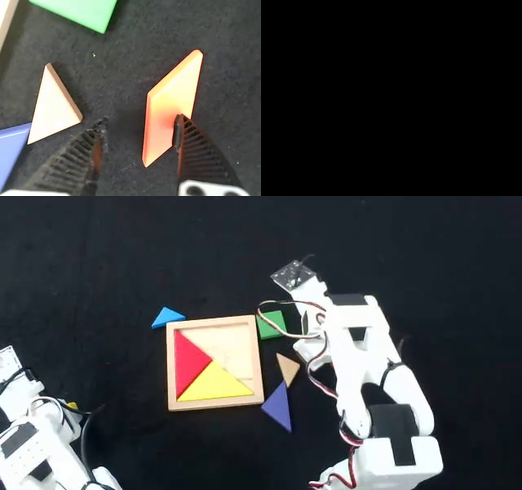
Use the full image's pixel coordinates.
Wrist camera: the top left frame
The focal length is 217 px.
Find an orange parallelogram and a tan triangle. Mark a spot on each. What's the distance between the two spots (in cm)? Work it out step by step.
Orange parallelogram: pixel (172, 103), depth ≈ 12.1 cm
Tan triangle: pixel (53, 105), depth ≈ 11.6 cm
Difference across the image ≈ 6.5 cm
Depth difference = 12.1 - 11.6 = 0.5 cm
Distance = √(difference across the image² + depth difference²) = √(6.5² + 0.5²) = 6.5 cm
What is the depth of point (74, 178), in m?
0.085
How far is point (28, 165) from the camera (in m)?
0.144
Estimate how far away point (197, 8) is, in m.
0.109
